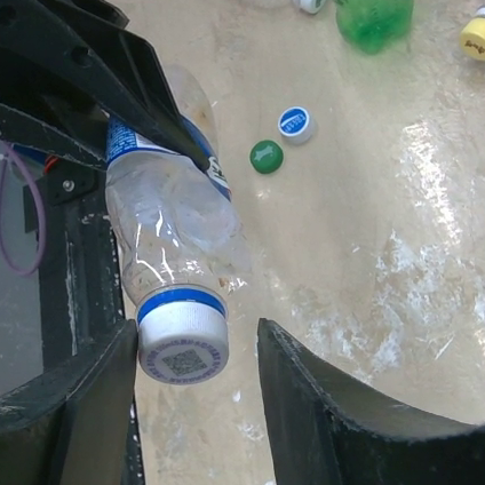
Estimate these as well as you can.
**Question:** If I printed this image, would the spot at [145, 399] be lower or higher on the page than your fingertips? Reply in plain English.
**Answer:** In the image, the spot at [145, 399] appears lower than the fingertips.

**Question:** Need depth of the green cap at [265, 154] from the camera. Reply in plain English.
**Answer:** 41.1 cm or so.

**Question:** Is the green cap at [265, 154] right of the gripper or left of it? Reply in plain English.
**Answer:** Going by the photo, right.

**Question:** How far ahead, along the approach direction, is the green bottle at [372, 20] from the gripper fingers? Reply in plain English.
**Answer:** Estimated 30.9 cm.

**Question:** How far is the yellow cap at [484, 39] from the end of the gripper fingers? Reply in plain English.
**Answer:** I estimate 32.2 cm.

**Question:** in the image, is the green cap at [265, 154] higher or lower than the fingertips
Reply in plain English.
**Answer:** In the image, the green cap at [265, 154] appears higher than the fingertips.

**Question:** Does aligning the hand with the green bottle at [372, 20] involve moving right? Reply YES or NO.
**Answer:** YES.

